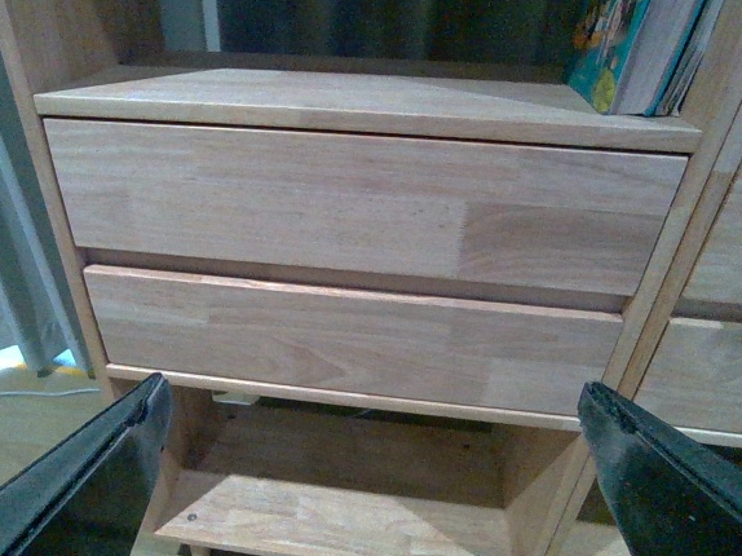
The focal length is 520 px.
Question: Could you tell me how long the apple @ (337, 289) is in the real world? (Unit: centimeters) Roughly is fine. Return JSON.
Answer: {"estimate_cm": null}

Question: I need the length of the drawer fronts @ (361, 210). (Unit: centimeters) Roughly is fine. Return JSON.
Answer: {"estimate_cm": 54}

